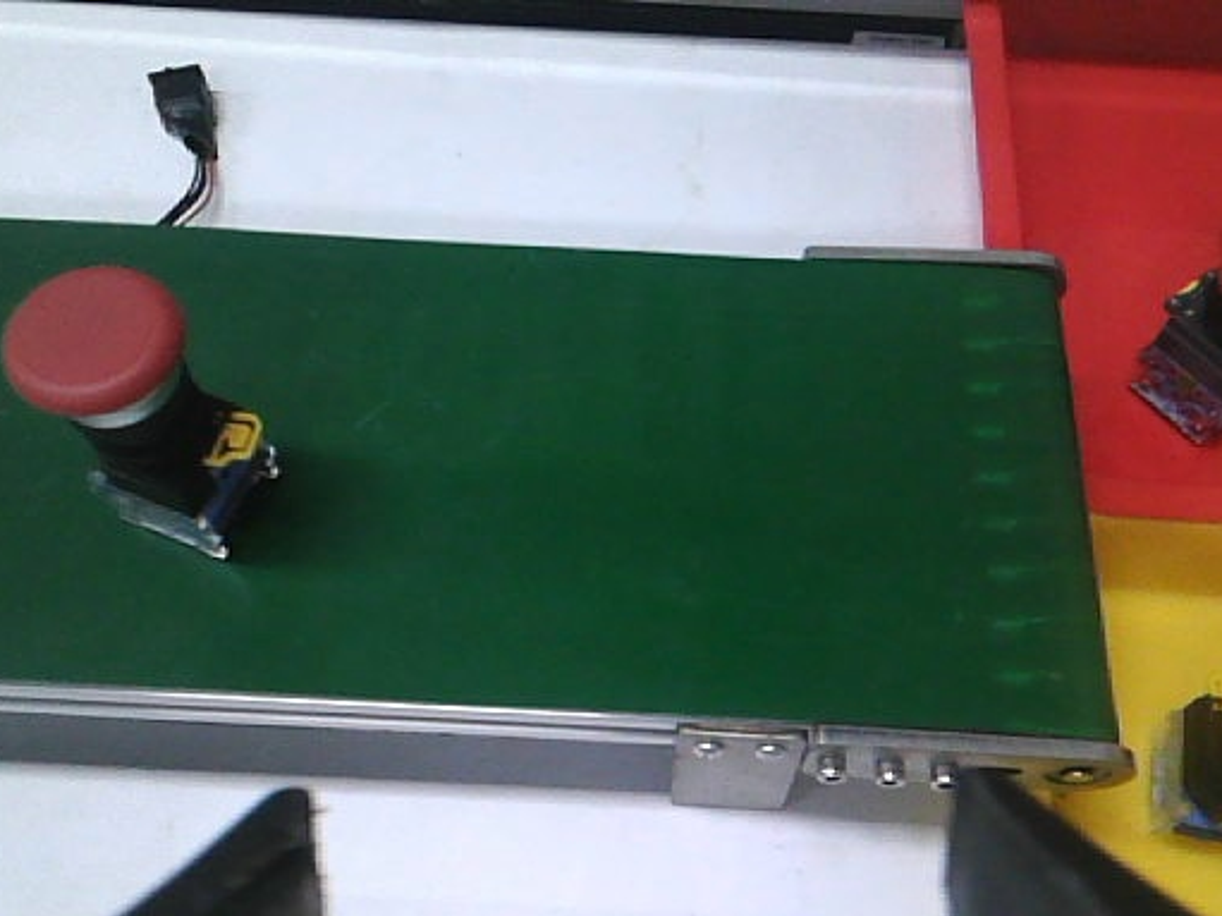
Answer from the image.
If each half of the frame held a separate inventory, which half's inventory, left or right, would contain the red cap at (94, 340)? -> Left
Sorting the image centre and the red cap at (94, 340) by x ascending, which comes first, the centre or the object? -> The object
